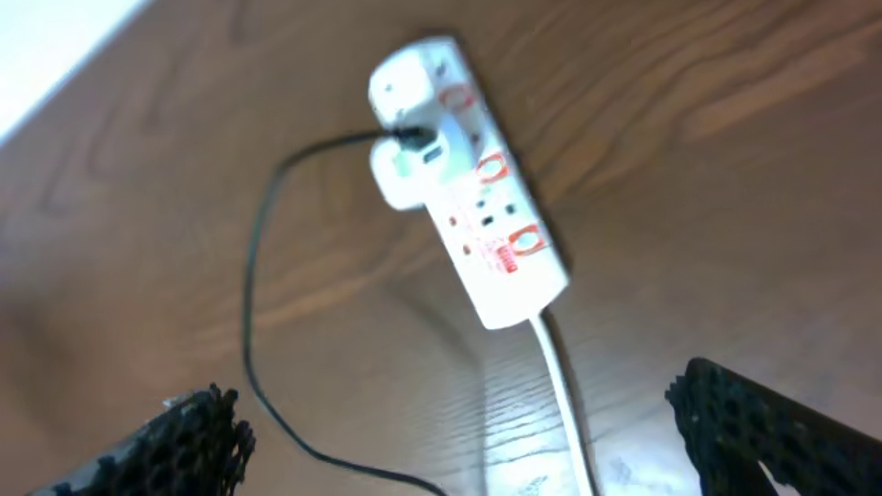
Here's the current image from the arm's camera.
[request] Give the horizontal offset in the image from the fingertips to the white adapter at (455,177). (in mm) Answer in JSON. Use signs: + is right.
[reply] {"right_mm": 11}
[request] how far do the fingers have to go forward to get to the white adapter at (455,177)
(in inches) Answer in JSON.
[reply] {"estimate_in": 8.1}
